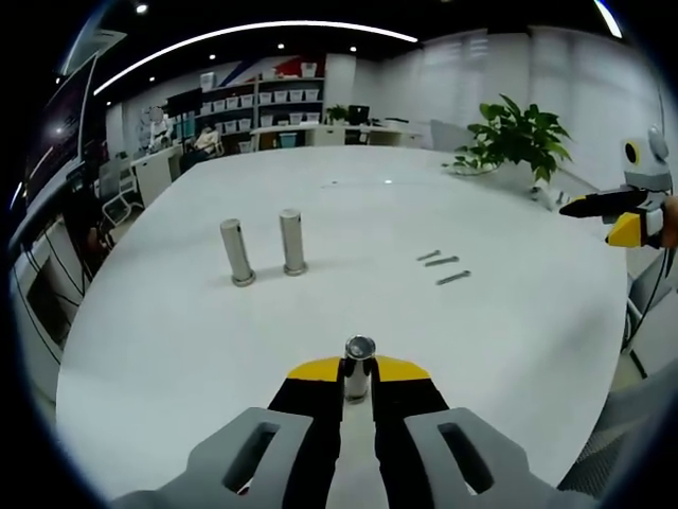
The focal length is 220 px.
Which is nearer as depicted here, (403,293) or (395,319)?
(395,319)

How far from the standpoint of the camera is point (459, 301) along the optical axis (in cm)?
20.7

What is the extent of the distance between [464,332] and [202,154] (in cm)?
415.0

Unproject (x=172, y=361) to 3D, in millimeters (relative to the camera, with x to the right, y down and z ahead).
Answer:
(-149, 83, 126)

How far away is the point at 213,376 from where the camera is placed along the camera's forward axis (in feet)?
0.414

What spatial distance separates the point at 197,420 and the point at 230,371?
49mm

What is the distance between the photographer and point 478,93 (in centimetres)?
205.4

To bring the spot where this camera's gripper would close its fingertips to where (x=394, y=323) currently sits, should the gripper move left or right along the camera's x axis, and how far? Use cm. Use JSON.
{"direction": "right", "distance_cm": 3.2}

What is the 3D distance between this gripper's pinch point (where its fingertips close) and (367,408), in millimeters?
39

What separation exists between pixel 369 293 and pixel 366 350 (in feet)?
0.369

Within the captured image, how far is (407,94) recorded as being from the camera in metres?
3.433

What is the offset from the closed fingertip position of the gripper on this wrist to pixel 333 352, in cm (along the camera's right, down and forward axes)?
(-1.8, 1.0, 4.3)

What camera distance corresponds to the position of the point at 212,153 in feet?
10.084

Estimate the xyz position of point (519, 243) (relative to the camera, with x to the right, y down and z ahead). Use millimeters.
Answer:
(298, -30, 323)

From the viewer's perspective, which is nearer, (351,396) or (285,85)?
(351,396)

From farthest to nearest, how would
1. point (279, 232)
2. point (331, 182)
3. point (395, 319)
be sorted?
point (331, 182) → point (279, 232) → point (395, 319)

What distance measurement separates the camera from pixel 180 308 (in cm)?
17.1

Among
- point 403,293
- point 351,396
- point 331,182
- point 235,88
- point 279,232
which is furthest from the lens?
point 235,88

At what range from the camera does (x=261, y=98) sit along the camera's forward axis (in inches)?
142.22

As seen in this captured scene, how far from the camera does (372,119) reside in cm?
336.6

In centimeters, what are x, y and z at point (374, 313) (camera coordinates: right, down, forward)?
(1.9, 4.6, 19.2)

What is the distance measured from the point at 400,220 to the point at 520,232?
0.865ft

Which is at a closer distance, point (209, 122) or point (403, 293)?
point (403, 293)

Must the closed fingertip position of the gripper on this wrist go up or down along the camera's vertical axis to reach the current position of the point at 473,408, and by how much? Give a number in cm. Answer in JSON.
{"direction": "down", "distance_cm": 4.8}

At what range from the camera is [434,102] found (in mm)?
2865

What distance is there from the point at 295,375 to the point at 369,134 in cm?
419.5

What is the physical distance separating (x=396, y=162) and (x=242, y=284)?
26.78 inches
